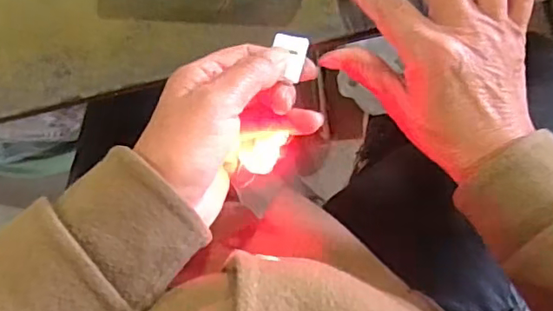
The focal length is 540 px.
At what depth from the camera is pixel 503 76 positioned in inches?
12.62

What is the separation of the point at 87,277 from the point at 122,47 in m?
0.16

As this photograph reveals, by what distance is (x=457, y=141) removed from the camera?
324 mm

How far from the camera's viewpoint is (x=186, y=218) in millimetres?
268

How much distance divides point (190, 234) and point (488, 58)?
0.625 ft

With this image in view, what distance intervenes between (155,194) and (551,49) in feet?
1.09

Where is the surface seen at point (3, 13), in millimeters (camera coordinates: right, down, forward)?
(-185, -96, 342)

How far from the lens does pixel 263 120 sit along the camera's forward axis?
333mm

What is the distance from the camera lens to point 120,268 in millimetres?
256

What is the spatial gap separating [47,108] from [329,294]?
0.23 m

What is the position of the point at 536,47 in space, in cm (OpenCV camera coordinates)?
(19.4, -8.3, 42.9)

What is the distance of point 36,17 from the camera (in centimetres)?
34.2

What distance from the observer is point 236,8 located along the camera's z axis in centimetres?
35.3

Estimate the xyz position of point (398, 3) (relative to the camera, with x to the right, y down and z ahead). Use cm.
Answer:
(7.0, -9.0, 32.3)

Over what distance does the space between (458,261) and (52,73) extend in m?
0.33

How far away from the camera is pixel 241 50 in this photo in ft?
1.06

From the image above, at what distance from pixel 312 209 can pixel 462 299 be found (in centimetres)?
13.5

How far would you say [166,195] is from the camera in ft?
0.85
